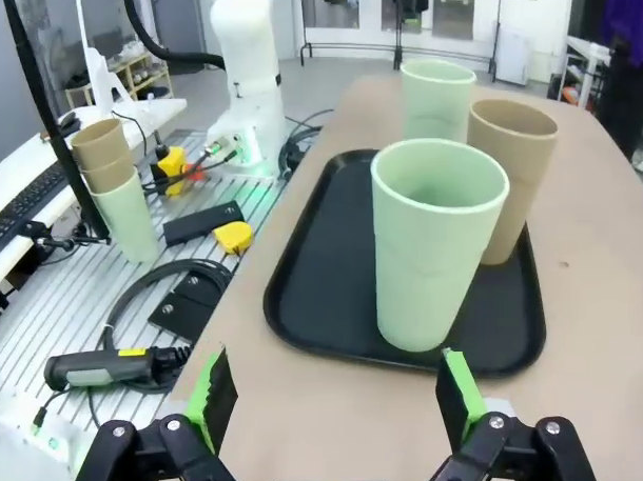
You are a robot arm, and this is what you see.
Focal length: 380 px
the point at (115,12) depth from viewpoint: 108.9 inches
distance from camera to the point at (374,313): 13.5 inches
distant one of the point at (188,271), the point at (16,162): the point at (16,162)
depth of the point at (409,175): 10.7 inches
